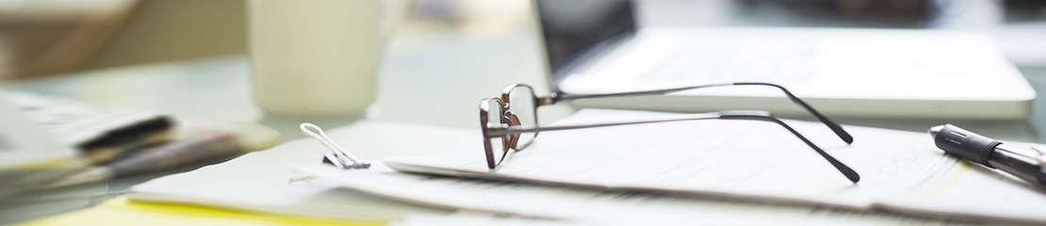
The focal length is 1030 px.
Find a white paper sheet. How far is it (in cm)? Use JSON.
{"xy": [709, 160], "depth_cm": 39.7}
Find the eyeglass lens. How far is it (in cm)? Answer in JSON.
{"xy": [499, 140], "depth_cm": 40.7}
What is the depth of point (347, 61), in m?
0.567
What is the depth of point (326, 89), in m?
0.567
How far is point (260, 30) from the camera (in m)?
0.560
